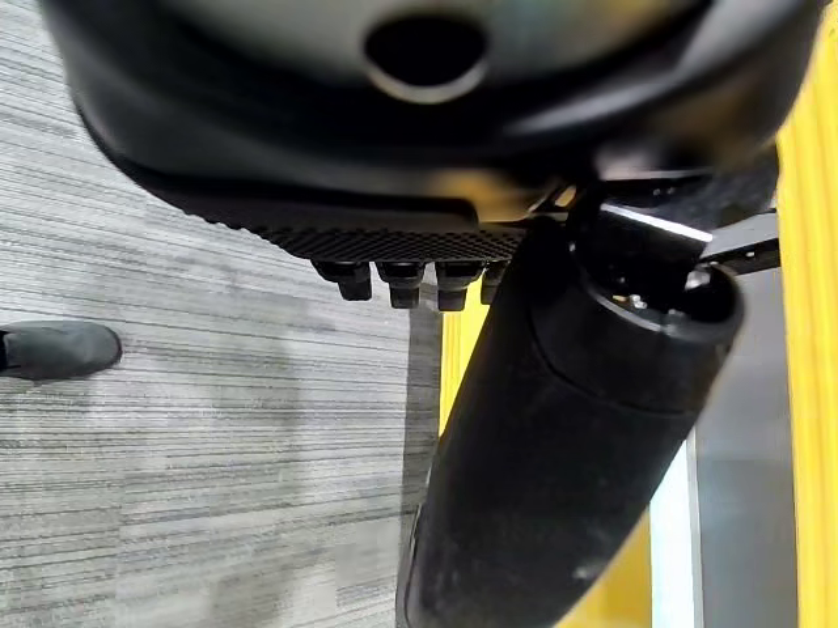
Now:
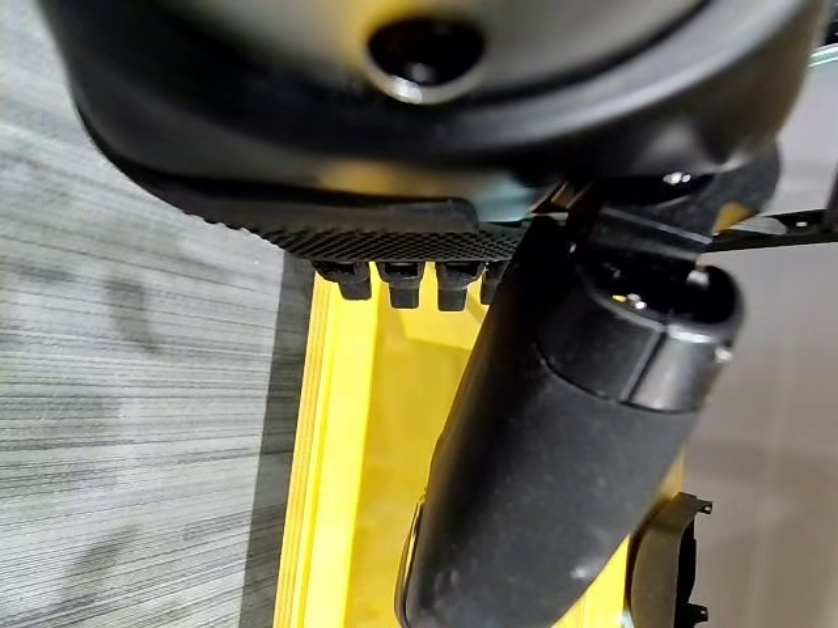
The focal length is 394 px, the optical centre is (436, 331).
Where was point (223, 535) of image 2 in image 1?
[372, 602]
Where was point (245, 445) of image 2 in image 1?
[386, 506]
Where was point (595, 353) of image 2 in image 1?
on the gripper
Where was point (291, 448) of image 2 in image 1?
hidden
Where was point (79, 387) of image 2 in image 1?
[246, 454]
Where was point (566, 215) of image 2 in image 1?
on the gripper
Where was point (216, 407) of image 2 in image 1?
[358, 467]
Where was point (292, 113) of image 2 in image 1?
on the gripper
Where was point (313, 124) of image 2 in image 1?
on the gripper
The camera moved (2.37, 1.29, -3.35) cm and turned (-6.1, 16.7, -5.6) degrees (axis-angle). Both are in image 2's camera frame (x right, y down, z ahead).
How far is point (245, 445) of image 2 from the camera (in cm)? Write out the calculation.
In image 1: (386, 506)
Lens distortion: small
Without the rotation = (386, 506) rotated by (6.1, -16.7, 5.6) degrees = (250, 459)
Shift in y = 459 - 445 = 14 px
Pixels from centre = 459 - 331 = 128 px
Depth = (focal length * move down - pixels from centre * move ahead) / shift = (394 * 1.29 - 128 * (-3.35)) / 14 = (508.26 - (-428.8)) / 14 = 937.06 / 14 = 66.9 cm
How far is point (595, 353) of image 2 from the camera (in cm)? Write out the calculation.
In image 1: it moves with the camera, so can't triangulate
Depth ≈ 6.0 cm
